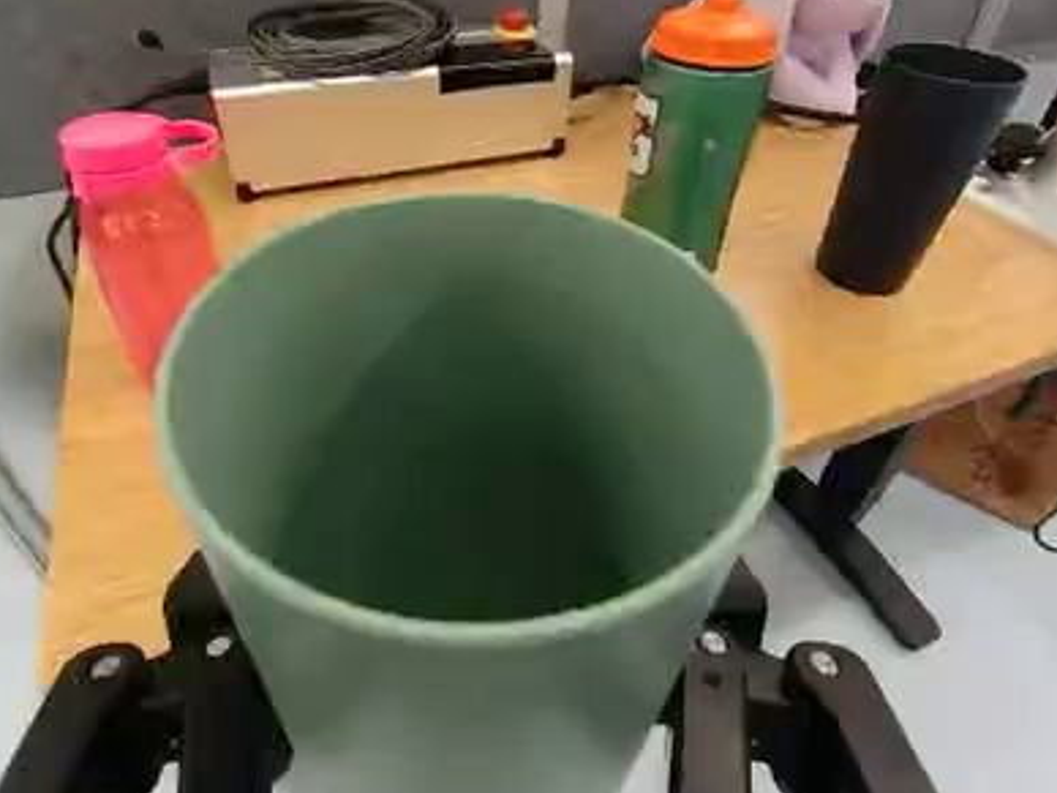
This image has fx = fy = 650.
Operator: Going from the bottom of the image toward the top, which do you get to later: the pink bottle at x=143, y=260 or the plush toy?
Robot: the plush toy
Operator: After rotating the photo 90 degrees counterclockwise, is the black tumbler higher or lower than the green bottle at x=687, y=164?
Robot: higher
Operator: Rotate this picture by 180°. Which side is the pink bottle at x=143, y=260 on relative to the black tumbler, right or left?
Robot: right
Operator: The arm must reach the pink bottle at x=143, y=260, starting from the plush toy; which direction across the image is that, right or left?
Robot: left
Operator: If they were exactly equal in size, which would fill less of the frame: the plush toy or the black tumbler?
Robot: the plush toy
